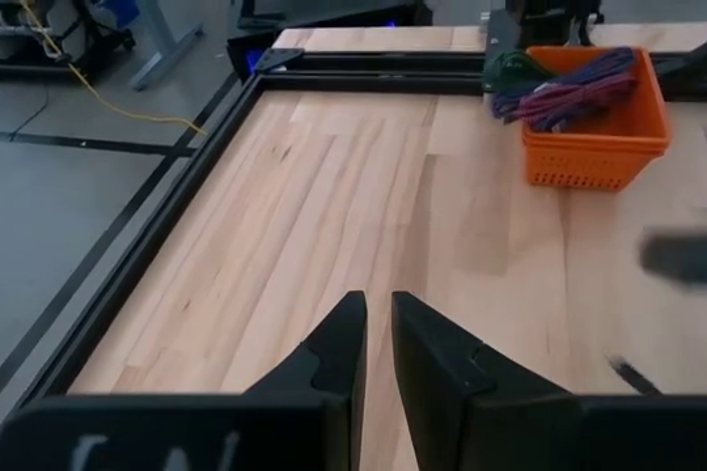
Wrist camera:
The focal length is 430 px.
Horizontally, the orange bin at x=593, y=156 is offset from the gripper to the right.
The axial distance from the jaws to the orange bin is 10.8 inches.
